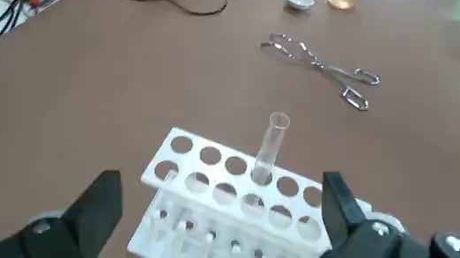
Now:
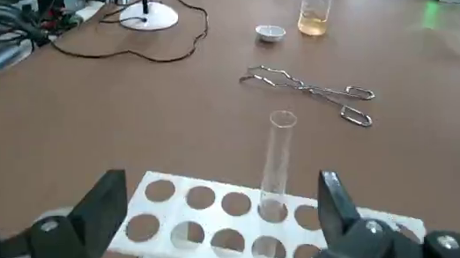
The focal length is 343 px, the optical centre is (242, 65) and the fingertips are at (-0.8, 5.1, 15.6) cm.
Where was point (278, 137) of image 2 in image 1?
[273, 133]
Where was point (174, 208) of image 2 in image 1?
[190, 160]
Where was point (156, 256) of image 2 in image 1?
[170, 191]
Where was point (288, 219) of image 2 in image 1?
[271, 184]
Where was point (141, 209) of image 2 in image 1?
[166, 156]
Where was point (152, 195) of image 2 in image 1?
[175, 147]
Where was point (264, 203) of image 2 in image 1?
[256, 169]
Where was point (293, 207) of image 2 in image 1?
[277, 176]
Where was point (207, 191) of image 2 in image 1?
[216, 152]
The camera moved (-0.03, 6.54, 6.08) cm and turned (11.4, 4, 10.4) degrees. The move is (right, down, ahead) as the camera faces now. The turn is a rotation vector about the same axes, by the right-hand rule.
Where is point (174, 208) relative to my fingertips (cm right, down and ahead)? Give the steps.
Same point in image 1: (190, 160)
Lens distortion: small
With the camera's turn undone = (190, 160) rotated by (-11.4, -4, -10.4) degrees = (186, 251)
Disparity in y = 251 - 208 = 43 px
Pixels from centre = 251 - 65 = 186 px
Depth = (focal length * move down - pixels from centre * move ahead) / disparity = (343 * 6.54 - 186 * 6.08) / 43 = (2243.22 - 1130.88) / 43 = 1112.34 / 43 = 25.9 cm
Right of the camera = (x - centre x) * depth / focal length = (174 - 242) * 25.9 / 343 = -5.1 cm
Down from the camera = (y - centre y) * depth / focal length = (208 - 65) * 25.9 / 343 = 10.8 cm
Offset = (right, down, depth) - fingertips = (-5.1, 10.8, 25.9) - (-0.8, 5.1, 15.6) = (-4.3, 5.7, 10.3) cm
Between the fingers? no
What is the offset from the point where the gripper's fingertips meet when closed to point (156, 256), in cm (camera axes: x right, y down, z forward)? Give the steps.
Same point in image 1: (170, 191)
Lens distortion: small
With the camera's turn undone = (170, 191) rotated by (-11.4, -4, -10.4) degrees = (169, 294)
Disparity in y = 294 - 256 = 38 px
Pixels from centre = 294 - 65 = 229 px
Depth = (focal length * move down - pixels from centre * move ahead) / disparity = (343 * 6.54 - 229 * 6.08) / 38 = (2243.22 - 1392.32) / 38 = 850.9 / 38 = 22.4 cm
Right of the camera ~ -5.7 cm
Down from the camera ~ 12.6 cm
Offset = (right, down, depth) - fingertips = (-5.7, 12.6, 22.4) - (-0.8, 5.1, 15.6) = (-4.9, 7.5, 6.8) cm
Between the fingers? no
